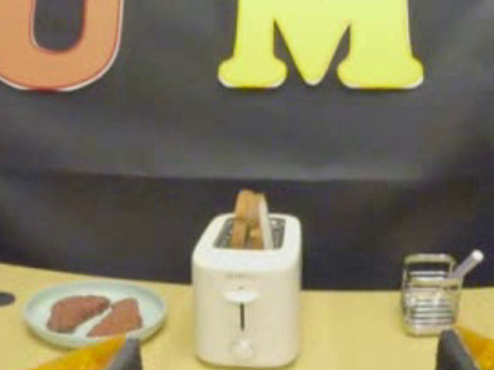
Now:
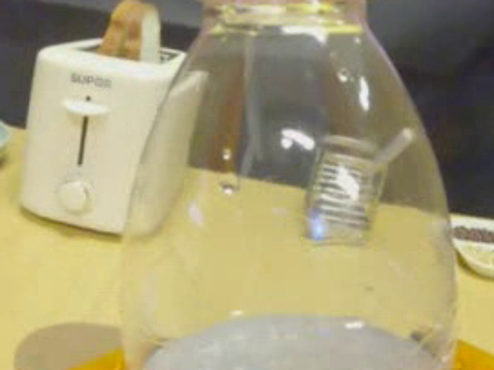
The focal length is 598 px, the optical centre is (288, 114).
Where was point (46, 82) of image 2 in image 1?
[205, 281]
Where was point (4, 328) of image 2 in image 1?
out of view
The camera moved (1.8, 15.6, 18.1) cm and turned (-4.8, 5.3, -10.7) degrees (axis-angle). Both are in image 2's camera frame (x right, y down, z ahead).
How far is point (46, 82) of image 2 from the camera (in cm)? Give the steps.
Same point in image 1: (205, 281)
Lens distortion: too large to triangulate
Estimated depth: about 45.6 cm
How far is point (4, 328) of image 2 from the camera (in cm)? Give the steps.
Same point in image 1: out of view, so can't triangulate
Estimated depth: about 28.7 cm
